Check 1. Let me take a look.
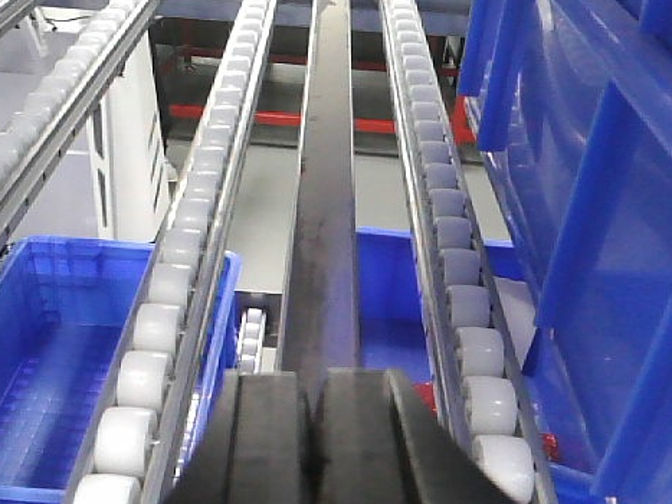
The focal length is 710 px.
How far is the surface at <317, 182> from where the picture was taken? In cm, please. 47.3
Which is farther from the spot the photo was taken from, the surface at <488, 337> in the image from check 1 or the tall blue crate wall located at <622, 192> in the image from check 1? surface at <488, 337> in the image from check 1
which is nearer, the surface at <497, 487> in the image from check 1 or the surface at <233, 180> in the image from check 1 surface at <497, 487> in the image from check 1
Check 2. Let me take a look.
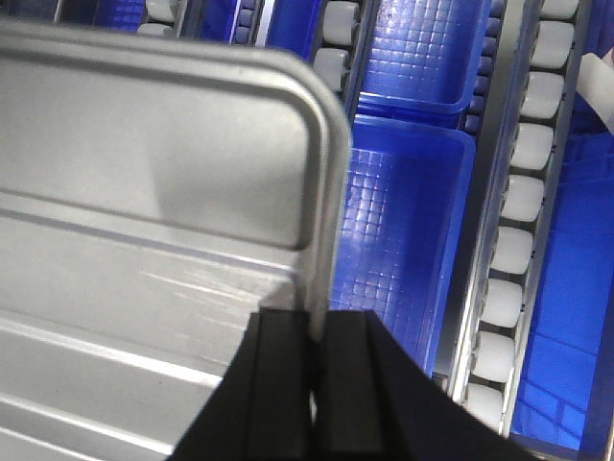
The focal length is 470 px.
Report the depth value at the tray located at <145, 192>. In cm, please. 15.0
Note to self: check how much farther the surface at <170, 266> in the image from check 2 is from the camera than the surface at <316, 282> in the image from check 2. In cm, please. 2.7
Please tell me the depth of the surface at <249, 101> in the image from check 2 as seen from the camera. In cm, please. 13.5
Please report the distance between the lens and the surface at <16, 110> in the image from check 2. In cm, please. 15.6
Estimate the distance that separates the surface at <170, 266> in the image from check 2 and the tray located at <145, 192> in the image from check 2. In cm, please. 2.5
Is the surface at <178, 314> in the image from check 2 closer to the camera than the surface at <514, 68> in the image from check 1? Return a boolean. True
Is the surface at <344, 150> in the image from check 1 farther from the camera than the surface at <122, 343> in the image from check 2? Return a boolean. True
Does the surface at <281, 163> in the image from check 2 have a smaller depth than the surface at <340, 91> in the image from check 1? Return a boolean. True
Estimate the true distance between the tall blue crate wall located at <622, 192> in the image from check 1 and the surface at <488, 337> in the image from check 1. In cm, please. 12.3
